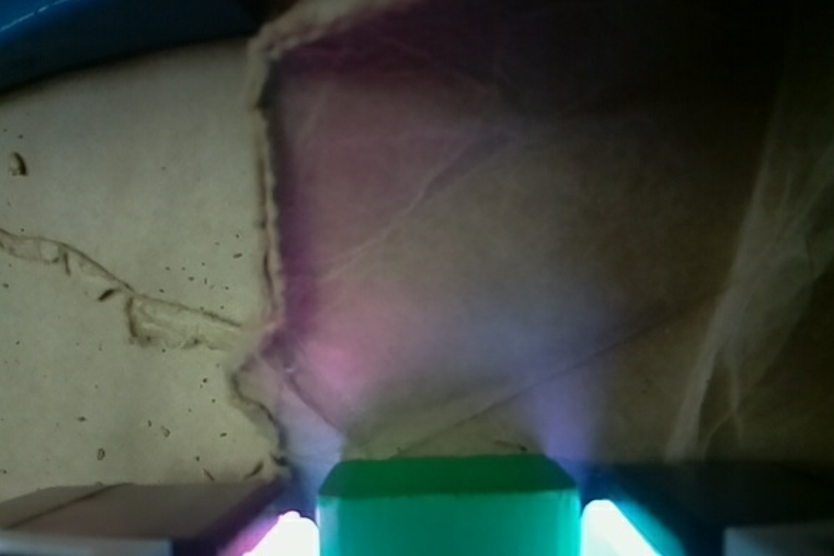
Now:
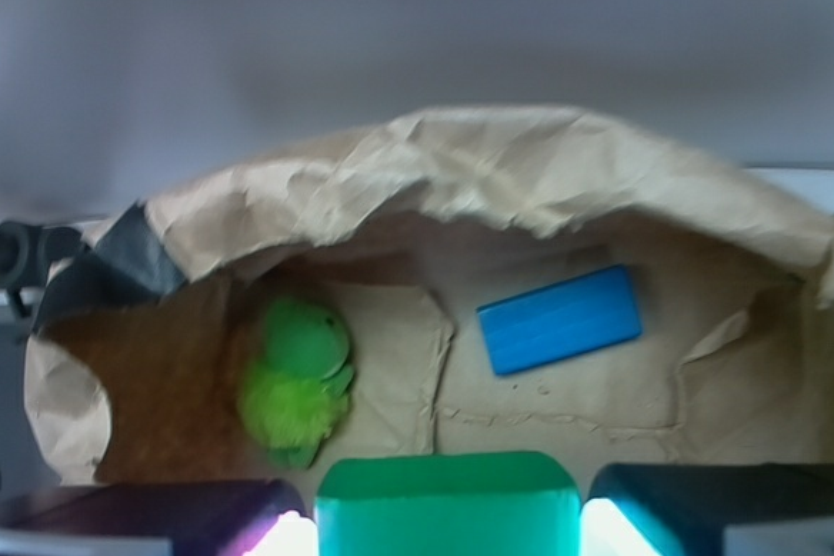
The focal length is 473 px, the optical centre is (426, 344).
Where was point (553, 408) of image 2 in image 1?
[30, 214]
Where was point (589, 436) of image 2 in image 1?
[92, 314]
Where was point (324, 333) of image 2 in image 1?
out of view
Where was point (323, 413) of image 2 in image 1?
out of view
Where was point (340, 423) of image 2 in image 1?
out of view
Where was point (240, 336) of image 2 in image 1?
out of view
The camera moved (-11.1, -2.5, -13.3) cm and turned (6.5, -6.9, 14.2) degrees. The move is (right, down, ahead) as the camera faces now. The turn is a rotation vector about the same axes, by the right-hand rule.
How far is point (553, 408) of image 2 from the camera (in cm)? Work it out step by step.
Same point in image 1: (30, 214)
Lens distortion: too large to triangulate
Estimated depth ≈ 20.9 cm
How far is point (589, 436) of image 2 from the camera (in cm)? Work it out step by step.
Same point in image 1: (92, 314)
Lens distortion: too large to triangulate
Estimated depth ≈ 20.5 cm
